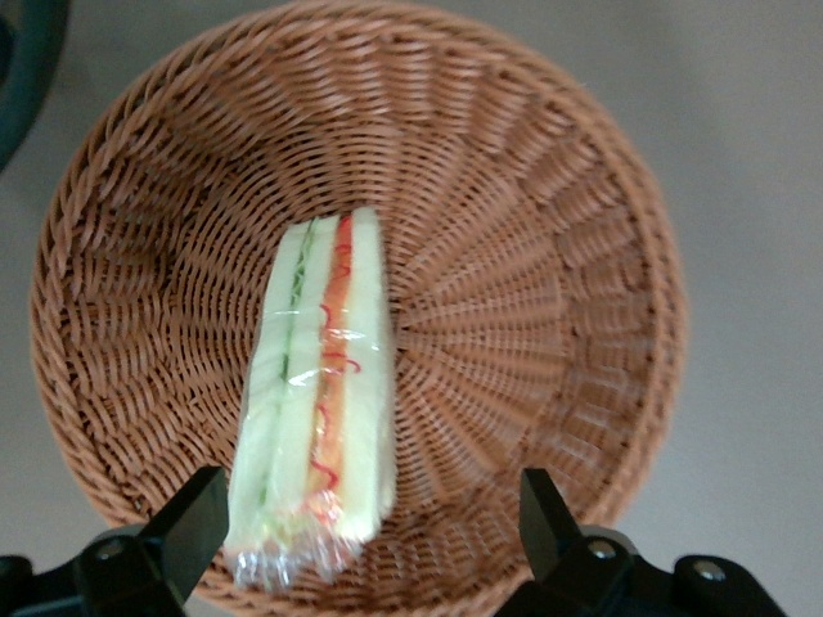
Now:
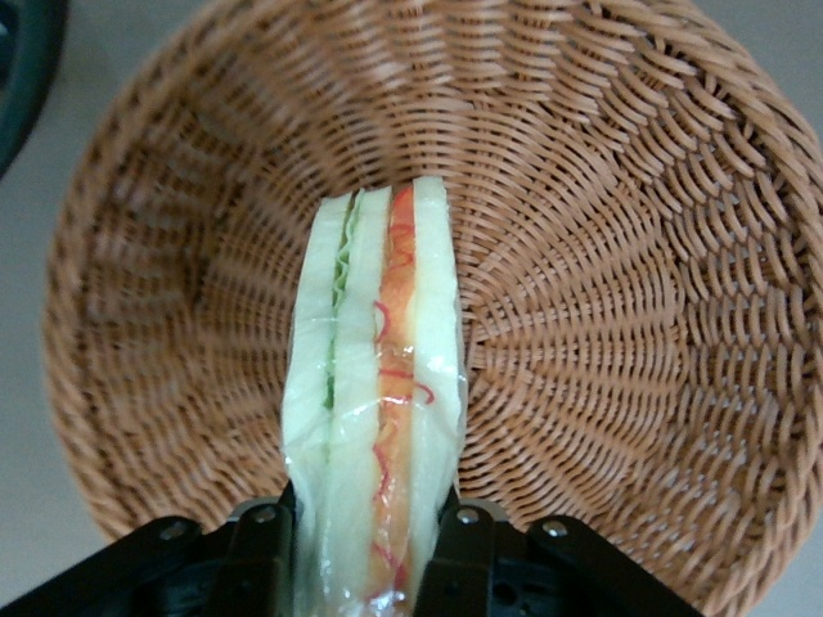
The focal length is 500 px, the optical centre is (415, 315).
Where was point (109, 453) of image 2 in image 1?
[87, 414]
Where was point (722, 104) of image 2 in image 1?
[588, 150]
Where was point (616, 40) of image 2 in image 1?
[512, 95]
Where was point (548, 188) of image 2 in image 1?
[463, 204]
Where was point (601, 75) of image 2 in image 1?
[503, 119]
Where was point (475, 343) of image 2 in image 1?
[400, 328]
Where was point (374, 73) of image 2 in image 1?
[324, 103]
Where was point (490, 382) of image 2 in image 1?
[412, 360]
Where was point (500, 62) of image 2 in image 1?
[427, 101]
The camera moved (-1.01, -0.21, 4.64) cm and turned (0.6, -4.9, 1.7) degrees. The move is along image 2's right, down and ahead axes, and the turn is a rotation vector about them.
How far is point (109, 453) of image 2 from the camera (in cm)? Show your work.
Same point in image 1: (87, 414)
Lens distortion: small
Without the rotation = (87, 414) rotated by (-0.6, 4.9, -1.7) degrees = (147, 423)
Disparity in x = 147 - 109 = 38 px
Pixels from centre = 147 - 415 = -268 px
Depth = (focal length * move right - pixels from centre * move ahead) / disparity = (500 * (-1.01) - (-268) * 4.64) / 38 = (-505 - (-1243.52)) / 38 = 738.52 / 38 = 19.4 cm
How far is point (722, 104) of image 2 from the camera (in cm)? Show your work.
Same point in image 1: (588, 150)
Lens distortion: small
Without the rotation = (588, 150) rotated by (-0.6, 4.9, -1.7) degrees = (632, 144)
Disparity in x = 632 - 722 = -90 px
Pixels from centre = 632 - 415 = 217 px
Depth = (focal length * move right - pixels from centre * move ahead) / disparity = (500 * (-1.01) - 217 * 4.64) / (-90) = (-505 - 1006.88) / (-90) = -1511.88 / (-90) = 16.8 cm
